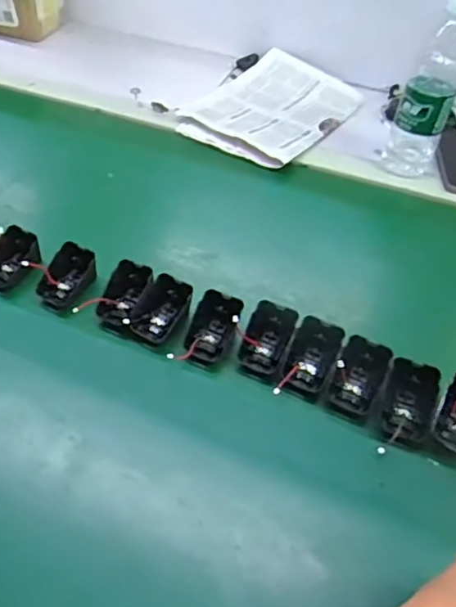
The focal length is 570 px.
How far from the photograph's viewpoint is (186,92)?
3.002 ft

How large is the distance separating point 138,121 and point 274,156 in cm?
22.7

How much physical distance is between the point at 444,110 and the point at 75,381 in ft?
1.81

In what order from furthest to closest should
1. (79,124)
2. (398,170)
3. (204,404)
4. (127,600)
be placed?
(79,124)
(398,170)
(204,404)
(127,600)

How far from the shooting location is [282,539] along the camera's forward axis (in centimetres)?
46.0

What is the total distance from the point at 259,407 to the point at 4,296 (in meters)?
0.30

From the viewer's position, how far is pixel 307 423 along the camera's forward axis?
1.687ft

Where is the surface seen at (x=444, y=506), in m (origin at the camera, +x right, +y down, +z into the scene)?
(0.176, 0.165, 0.482)

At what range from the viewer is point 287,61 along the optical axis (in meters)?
0.98

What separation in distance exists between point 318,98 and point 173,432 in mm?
656

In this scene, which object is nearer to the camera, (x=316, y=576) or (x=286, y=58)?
(x=316, y=576)

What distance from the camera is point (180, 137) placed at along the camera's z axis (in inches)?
33.30

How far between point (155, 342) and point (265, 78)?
60.3cm

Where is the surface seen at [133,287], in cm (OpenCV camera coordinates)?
(-10.0, -1.7, 59.5)

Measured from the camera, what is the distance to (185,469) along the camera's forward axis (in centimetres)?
48.7

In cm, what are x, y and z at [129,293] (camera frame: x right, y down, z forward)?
(-10.5, -1.1, 60.0)

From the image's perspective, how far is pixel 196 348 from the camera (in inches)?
22.33

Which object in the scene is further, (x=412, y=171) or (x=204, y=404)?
(x=412, y=171)

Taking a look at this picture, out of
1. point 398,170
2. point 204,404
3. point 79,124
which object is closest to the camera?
point 204,404

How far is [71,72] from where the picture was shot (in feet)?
3.12

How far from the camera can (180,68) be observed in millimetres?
968

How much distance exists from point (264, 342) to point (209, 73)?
597 millimetres
